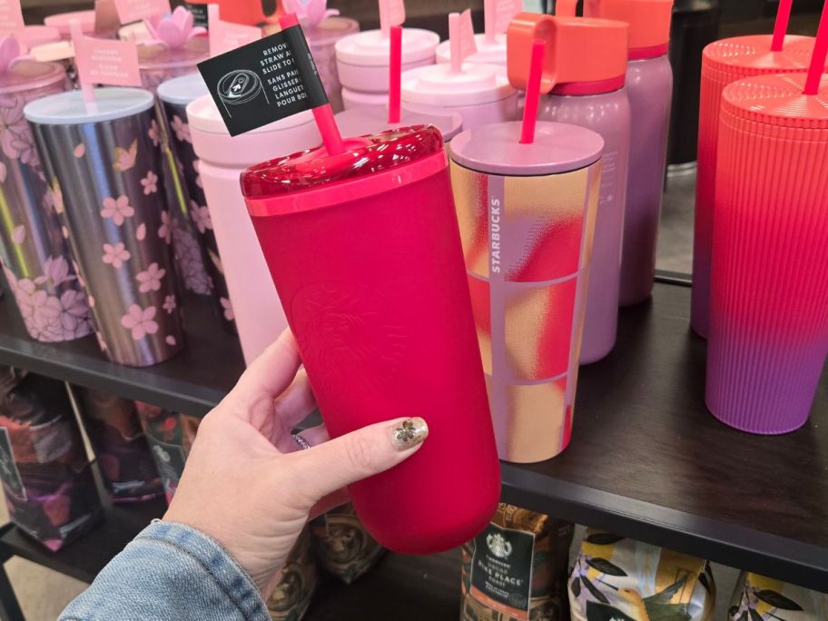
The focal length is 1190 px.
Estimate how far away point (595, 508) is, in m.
0.731
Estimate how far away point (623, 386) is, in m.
0.839
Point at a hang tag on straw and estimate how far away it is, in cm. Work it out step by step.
Location: (271, 83)
Endpoints: (200, 64), (332, 111)
Span in pixels = sqrt((332 - 200)**2 + (111 - 64)**2) = 140 px
Physical span ~ 6.9 cm
Distance = focal length * physical span / span in pixels = 1190 * 6.9 / 140 = 58.6 cm
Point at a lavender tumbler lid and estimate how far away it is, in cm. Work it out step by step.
Location: (527, 157)
Endpoints: (450, 150), (603, 148)
Span in pixels = sqrt((603 - 450)**2 + (150 - 148)**2) = 153 px
Physical span ~ 9.0 cm
Distance = focal length * physical span / span in pixels = 1190 * 9.0 / 153 = 70.0 cm
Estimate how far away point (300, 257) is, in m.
0.594
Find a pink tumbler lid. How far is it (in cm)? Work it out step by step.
Location: (343, 171)
Endpoints: (245, 196), (441, 147)
Span in pixels = sqrt((441 - 245)**2 + (196 - 147)**2) = 202 px
Physical span ~ 9.8 cm
Distance = focal length * physical span / span in pixels = 1190 * 9.8 / 202 = 57.7 cm
